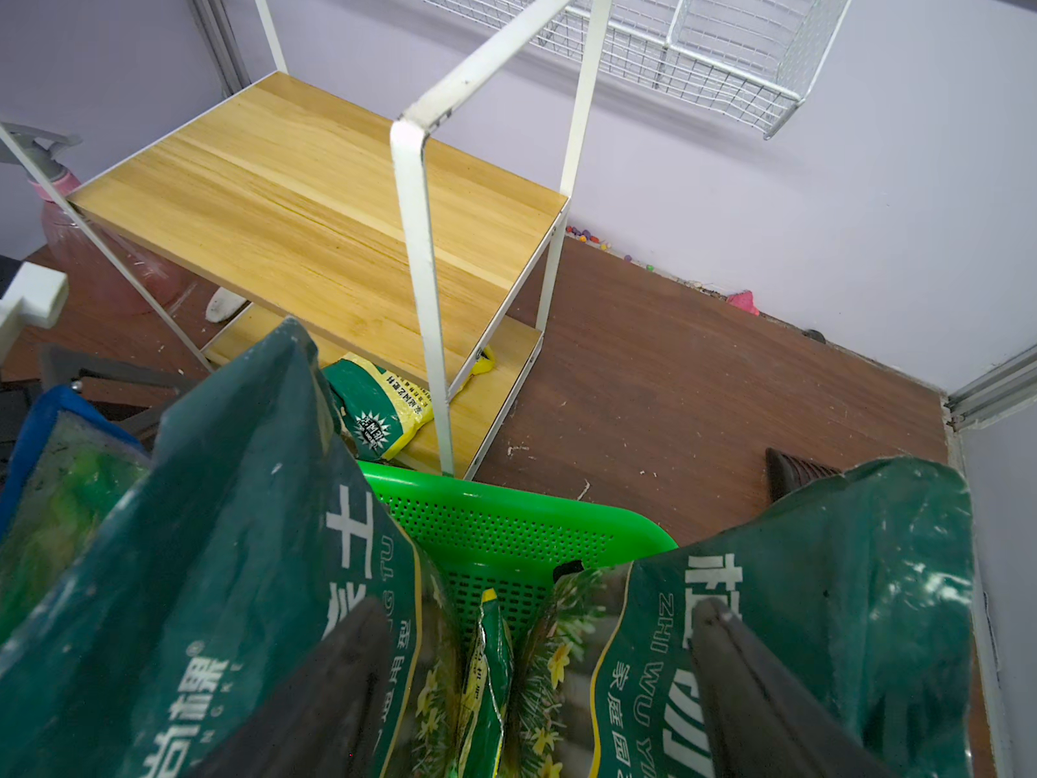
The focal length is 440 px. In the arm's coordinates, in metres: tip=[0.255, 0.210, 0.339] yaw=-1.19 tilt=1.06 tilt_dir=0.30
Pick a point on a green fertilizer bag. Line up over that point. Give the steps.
Green fertilizer bag: at (233, 557)
Spot straight below the gripper: (488, 670)
Error right in the picture: about -0.078 m
Error up in the picture: about 0.015 m
Picture right, in the arm's axes = (cos(yaw), sin(yaw)) = (cos(-1.19), sin(-1.19)) = (0.372, -0.928)
Picture up, in the arm's axes = (-sin(yaw), cos(yaw)) = (0.928, 0.372)
Move = error right * picture right + error up * picture up = -0.078 * (0.372, -0.928) + 0.015 * (0.928, 0.372) = (-0.015, 0.078) m
Goal = tip + move = (0.255, 0.210) + (-0.015, 0.078) = (0.240, 0.288) m
Distance to move = sqrt((-0.015)^2 + 0.078^2) = 0.079 m
Lined up before the move (within 0.02 m)? 0.079 >= 0.02, so no
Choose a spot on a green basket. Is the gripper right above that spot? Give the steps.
Green basket: at (497, 536)
Spot straight below the gripper: (488, 670)
Error right in the picture: about 0.004 m
Error up in the picture: about 0.092 m
Picture right, in the arm's axes = (cos(yaw), sin(yaw)) = (cos(-1.19), sin(-1.19)) = (0.372, -0.928)
Picture up, in the arm's axes = (-sin(yaw), cos(yaw)) = (0.928, 0.372)
Move = error right * picture right + error up * picture up = 0.004 * (0.372, -0.928) + 0.092 * (0.928, 0.372) = (0.087, 0.031) m
Goal = tip + move = (0.255, 0.210) + (0.087, 0.031) = (0.342, 0.241) m
Distance to move = sqrt(0.087^2 + 0.031^2) = 0.092 m
Lined up (within 0.02 m)? 0.092 >= 0.02, so no
